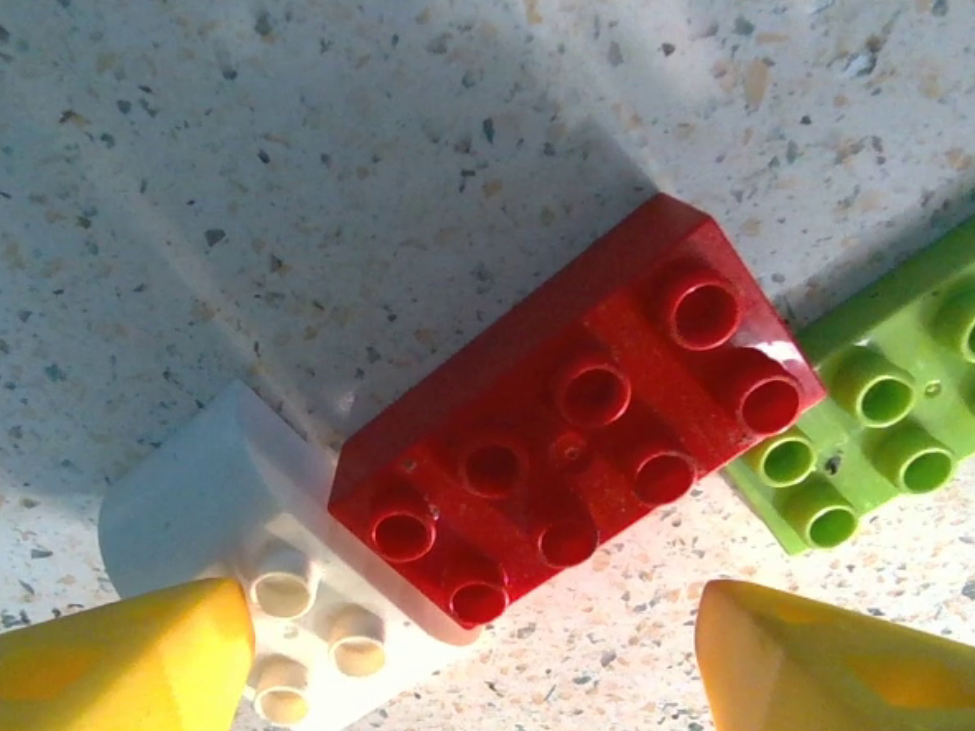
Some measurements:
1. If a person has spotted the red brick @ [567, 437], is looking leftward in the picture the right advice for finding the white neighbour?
yes
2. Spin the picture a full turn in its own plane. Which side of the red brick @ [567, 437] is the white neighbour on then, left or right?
left
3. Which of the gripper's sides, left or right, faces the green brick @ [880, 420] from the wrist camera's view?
right
